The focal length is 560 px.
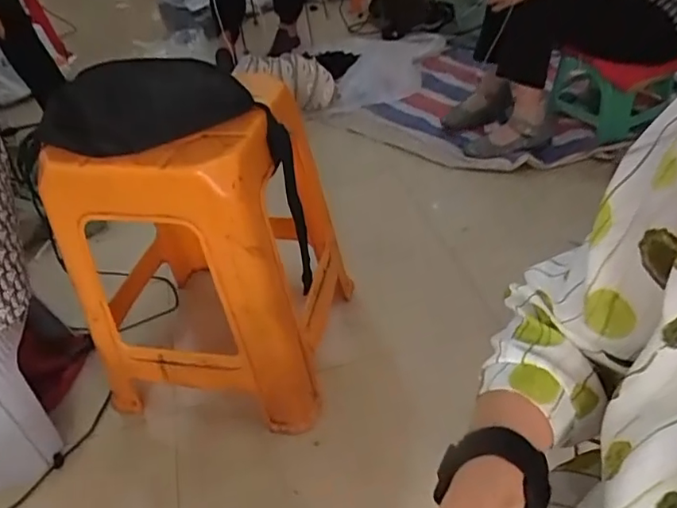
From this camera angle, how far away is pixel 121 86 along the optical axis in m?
0.768

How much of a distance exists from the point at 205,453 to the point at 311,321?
0.918ft

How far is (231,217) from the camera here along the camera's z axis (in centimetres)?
69.2

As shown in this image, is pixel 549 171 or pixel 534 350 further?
pixel 549 171

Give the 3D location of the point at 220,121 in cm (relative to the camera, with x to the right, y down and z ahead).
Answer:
(-15.4, -17.3, 73.5)

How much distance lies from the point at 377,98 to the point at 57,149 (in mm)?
1186

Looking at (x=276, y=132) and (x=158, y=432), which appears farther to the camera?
(x=158, y=432)

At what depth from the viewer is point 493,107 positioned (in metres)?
1.587

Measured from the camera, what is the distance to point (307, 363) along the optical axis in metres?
0.906

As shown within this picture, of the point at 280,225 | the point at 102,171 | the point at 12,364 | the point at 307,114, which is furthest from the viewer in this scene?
the point at 307,114

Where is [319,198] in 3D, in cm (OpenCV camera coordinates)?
(-3.6, -10.2, 104.3)

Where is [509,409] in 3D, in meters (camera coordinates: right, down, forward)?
(0.107, 0.097, 0.351)

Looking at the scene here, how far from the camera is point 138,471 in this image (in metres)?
0.913

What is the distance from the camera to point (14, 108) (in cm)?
206.3

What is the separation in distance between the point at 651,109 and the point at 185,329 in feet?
4.111

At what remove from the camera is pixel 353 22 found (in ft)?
7.086

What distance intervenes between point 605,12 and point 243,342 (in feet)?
3.286

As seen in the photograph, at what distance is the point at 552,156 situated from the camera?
58.68 inches

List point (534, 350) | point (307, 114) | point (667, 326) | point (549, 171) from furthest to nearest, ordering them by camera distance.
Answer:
1. point (307, 114)
2. point (549, 171)
3. point (534, 350)
4. point (667, 326)

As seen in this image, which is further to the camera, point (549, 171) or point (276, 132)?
point (549, 171)

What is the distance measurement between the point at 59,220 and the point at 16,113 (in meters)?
1.645

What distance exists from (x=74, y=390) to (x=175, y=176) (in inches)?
23.59

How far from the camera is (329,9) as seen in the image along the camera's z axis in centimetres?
255.8
